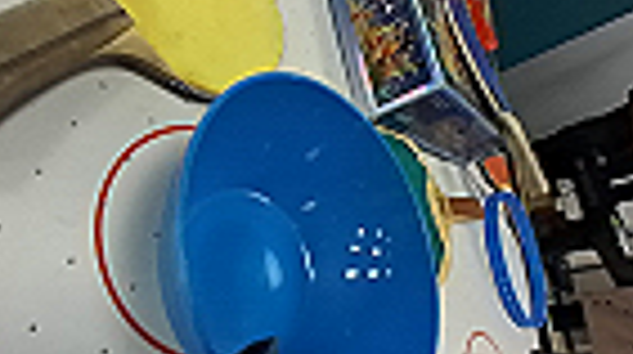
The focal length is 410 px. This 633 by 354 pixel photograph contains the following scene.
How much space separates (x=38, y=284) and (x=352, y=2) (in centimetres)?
34.0

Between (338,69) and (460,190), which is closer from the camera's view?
(338,69)

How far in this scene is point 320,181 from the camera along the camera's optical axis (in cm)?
24.2

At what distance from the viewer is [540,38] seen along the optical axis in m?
1.42

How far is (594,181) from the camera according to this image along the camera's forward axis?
67.36 inches

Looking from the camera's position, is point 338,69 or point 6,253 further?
point 338,69

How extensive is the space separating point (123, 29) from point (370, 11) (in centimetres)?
24.1

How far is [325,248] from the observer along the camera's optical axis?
247 mm

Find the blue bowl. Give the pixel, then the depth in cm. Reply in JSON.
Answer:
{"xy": [307, 244], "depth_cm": 25.0}

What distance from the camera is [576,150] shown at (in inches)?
72.37

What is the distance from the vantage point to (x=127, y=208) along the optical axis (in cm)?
18.4

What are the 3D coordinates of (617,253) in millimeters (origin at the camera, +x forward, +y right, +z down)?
(1627, 1250, 318)

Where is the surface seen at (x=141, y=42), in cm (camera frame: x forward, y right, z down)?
(20.3, -8.5, -6.5)

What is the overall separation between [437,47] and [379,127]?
0.283ft

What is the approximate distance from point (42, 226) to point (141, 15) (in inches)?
4.48

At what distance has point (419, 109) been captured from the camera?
36.0 centimetres

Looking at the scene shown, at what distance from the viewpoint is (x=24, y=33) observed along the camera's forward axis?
0.504 feet

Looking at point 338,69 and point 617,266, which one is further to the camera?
point 617,266
